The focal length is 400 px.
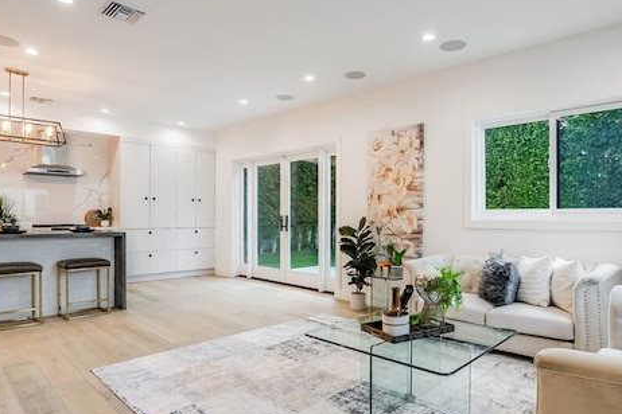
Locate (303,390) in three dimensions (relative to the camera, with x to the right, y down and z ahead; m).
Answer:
(-0.04, 1.26, 2.72)

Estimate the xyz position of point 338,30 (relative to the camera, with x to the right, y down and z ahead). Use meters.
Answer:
(0.26, -1.61, 3.63)

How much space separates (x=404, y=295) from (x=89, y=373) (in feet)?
8.10

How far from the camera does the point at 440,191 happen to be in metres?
4.48

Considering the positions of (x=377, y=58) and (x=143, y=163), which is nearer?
(x=377, y=58)

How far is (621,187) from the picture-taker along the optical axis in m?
3.43

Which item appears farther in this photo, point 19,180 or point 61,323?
point 19,180

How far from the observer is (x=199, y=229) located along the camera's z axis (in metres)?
7.97

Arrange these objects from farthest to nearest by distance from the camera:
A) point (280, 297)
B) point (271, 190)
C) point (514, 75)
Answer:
point (271, 190) → point (280, 297) → point (514, 75)

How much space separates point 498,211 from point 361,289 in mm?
1952

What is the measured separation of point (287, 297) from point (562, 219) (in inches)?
142

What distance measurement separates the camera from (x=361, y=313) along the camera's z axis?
487 centimetres

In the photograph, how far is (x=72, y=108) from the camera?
651cm

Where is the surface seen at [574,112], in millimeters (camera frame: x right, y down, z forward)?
(2521, -906, 3695)

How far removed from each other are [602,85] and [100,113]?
697cm

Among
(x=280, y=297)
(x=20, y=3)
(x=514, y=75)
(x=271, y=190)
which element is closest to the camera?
(x=20, y=3)

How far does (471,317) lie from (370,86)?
3.19m

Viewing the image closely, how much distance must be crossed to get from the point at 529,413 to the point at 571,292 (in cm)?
126

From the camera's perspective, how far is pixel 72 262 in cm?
478

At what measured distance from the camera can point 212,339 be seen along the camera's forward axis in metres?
3.88

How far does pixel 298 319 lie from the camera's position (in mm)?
4576

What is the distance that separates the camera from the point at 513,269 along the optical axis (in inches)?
135

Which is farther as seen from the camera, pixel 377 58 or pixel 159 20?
pixel 377 58
